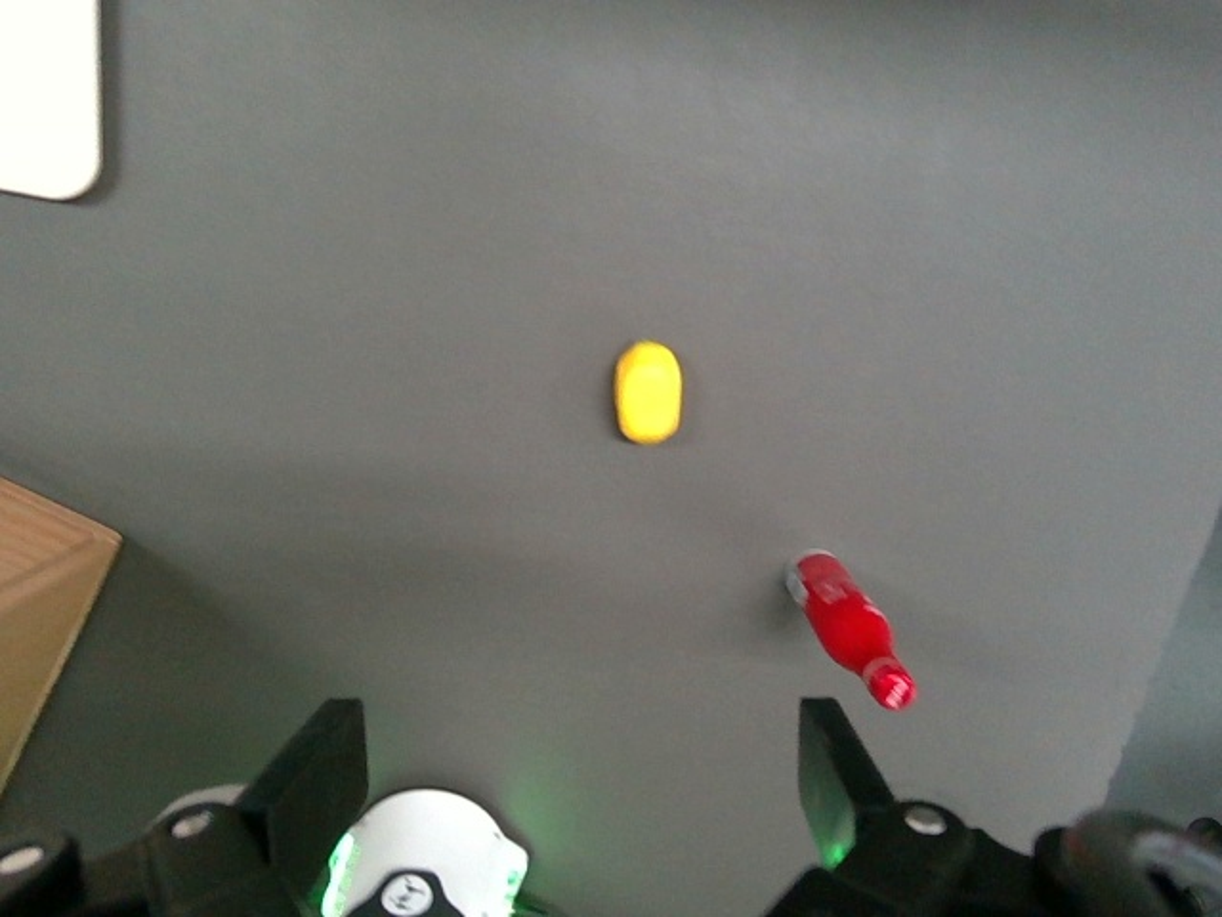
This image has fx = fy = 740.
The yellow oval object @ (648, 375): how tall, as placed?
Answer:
approx. 42 mm
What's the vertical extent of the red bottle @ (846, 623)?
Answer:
approx. 185 mm
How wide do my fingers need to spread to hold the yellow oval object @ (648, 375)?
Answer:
approx. 51 mm
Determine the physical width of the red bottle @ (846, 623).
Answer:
approx. 48 mm
